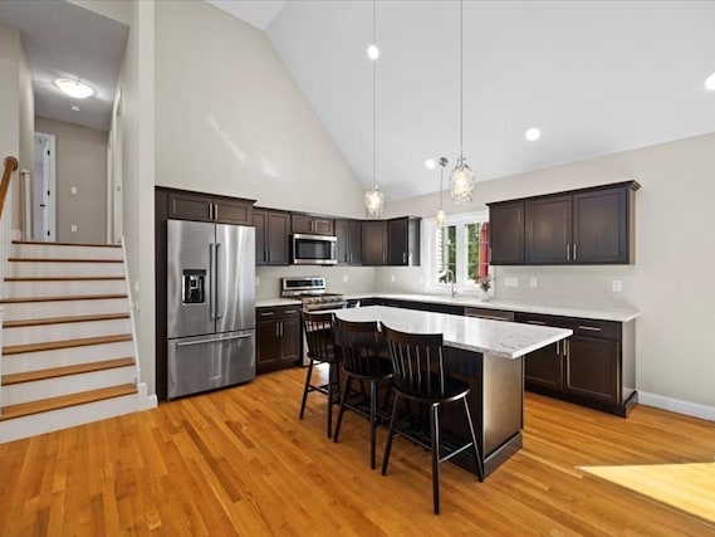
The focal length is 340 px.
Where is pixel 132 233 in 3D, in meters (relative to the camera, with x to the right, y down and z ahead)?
(-2.59, -0.41, 3.86)

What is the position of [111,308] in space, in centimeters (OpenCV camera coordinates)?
(-286, 46, 388)

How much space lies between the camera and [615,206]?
3.47 m

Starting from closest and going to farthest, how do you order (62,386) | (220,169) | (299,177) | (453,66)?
(62,386) → (453,66) → (220,169) → (299,177)

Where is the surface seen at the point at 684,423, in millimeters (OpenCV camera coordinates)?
(2941, 1392, 3108)

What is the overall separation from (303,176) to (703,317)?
17.1 ft

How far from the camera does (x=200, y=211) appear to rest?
12.6ft

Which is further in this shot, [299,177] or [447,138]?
[299,177]

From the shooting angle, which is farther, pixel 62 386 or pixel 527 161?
pixel 527 161

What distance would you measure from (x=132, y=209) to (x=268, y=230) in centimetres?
165

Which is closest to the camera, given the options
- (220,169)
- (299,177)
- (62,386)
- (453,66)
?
(62,386)

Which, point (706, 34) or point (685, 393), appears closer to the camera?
point (706, 34)

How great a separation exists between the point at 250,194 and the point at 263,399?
2923 mm

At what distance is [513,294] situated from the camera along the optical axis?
15.1ft

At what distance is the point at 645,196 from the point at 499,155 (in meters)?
1.64

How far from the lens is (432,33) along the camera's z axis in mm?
3755

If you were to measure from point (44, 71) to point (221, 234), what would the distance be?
13.2 ft

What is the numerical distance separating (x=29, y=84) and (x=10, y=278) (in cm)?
317

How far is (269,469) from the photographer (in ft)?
7.68

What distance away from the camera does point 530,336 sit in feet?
7.47

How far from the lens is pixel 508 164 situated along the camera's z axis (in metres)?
4.54

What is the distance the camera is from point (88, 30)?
13.2 ft

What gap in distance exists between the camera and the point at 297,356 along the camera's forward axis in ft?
15.7
